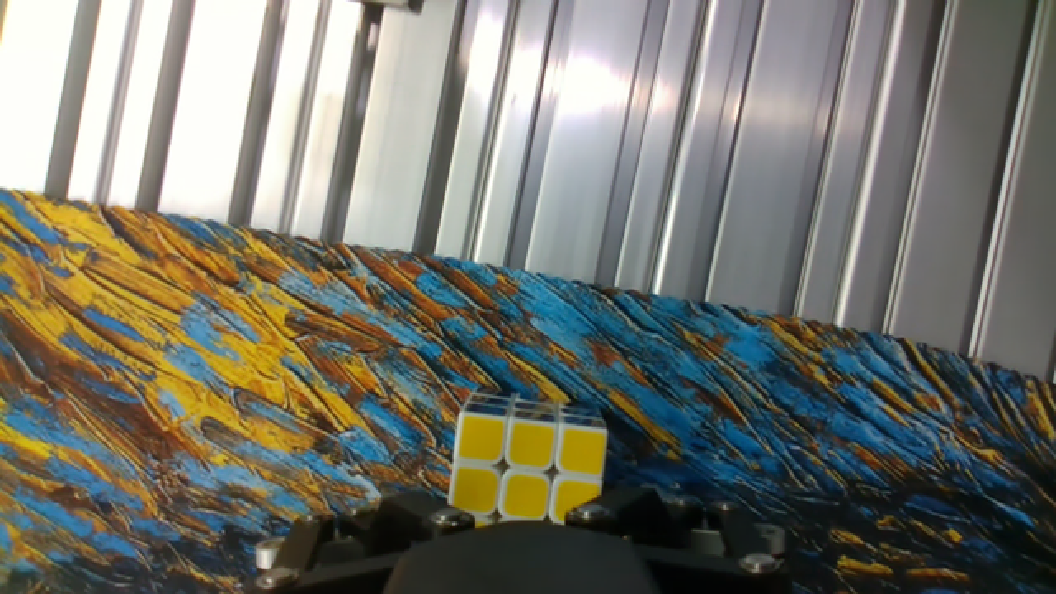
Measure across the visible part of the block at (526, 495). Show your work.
True size ~ 1.7 cm
Endpoints: (500, 492), (548, 498)
Size in the image = sqrt((548 - 500)**2 + (498 - 492)**2) = 48 px
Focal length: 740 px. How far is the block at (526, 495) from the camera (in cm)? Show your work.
Distance from the camera = focal length * true size / size in the image = 740 * 1.7 / 48 = 26.2 cm
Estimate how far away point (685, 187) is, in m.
0.324
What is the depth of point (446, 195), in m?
0.325
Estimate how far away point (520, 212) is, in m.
0.324
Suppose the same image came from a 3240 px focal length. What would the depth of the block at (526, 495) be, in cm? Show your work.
Distance from the camera = focal length * true size / size in the image = 3240 * 1.7 / 48 = 114.8 cm
